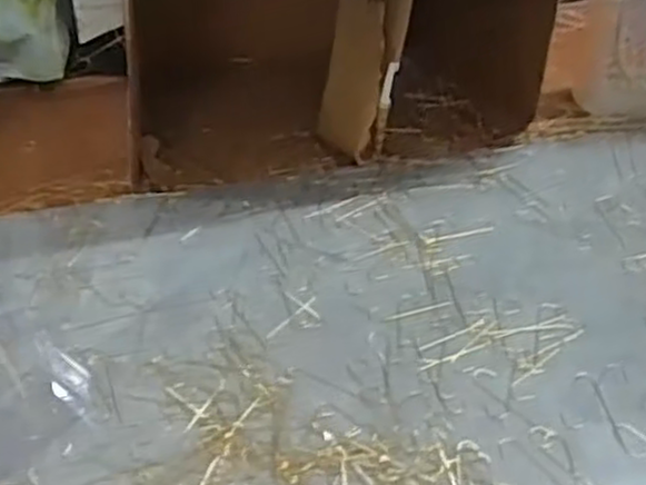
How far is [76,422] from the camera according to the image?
1.594ft

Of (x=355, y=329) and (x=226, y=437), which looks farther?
(x=355, y=329)

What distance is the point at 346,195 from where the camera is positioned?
0.69 metres

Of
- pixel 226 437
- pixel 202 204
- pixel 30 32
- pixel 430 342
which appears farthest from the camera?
pixel 30 32

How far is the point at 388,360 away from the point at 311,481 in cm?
10.8

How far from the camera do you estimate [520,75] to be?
76.1 centimetres

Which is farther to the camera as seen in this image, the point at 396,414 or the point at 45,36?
the point at 45,36

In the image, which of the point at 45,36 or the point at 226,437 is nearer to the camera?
the point at 226,437

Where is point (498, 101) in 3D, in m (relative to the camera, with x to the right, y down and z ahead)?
(0.162, -0.131, 0.793)

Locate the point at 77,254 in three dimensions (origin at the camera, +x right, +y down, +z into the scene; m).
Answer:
(-0.187, 0.009, 0.621)

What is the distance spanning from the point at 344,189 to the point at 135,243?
0.588 ft

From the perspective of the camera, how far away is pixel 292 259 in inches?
24.31

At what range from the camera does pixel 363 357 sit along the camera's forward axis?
53.8 centimetres

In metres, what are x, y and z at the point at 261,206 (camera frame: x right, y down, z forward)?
(-0.050, -0.029, 0.672)

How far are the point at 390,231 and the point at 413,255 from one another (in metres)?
0.03

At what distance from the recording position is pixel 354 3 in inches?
26.61

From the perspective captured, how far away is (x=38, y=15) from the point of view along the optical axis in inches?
32.32

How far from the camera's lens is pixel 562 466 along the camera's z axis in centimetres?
47.7

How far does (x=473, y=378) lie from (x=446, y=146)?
0.29 m

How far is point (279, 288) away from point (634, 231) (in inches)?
10.98

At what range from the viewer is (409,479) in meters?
0.46

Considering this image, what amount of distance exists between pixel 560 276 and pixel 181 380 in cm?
28.1

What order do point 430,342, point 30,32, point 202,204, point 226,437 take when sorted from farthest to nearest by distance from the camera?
point 30,32 → point 202,204 → point 430,342 → point 226,437
